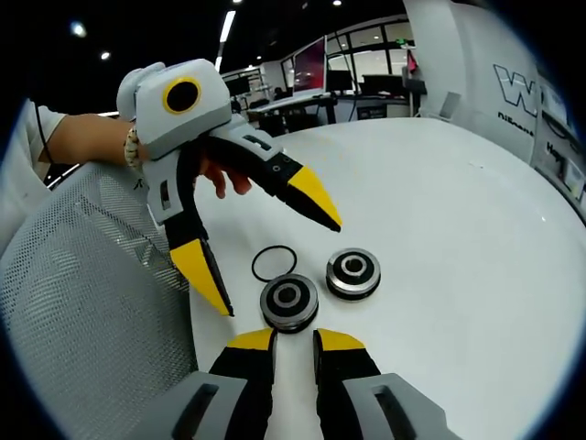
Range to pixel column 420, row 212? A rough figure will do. 20 cm from the camera.
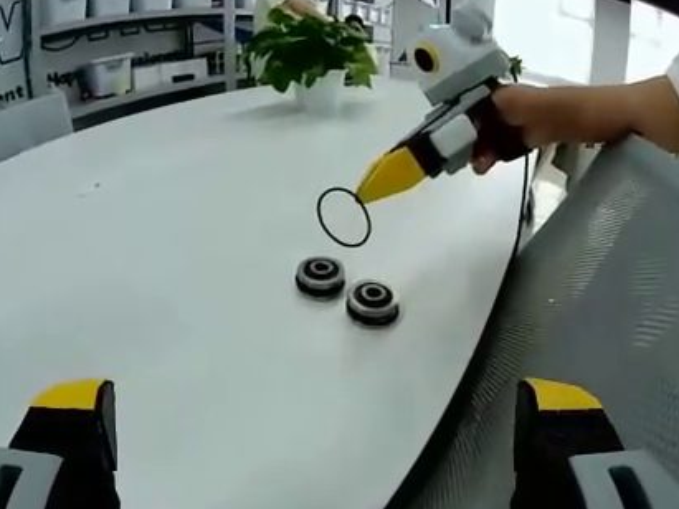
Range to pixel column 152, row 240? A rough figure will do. 36 cm from the camera.
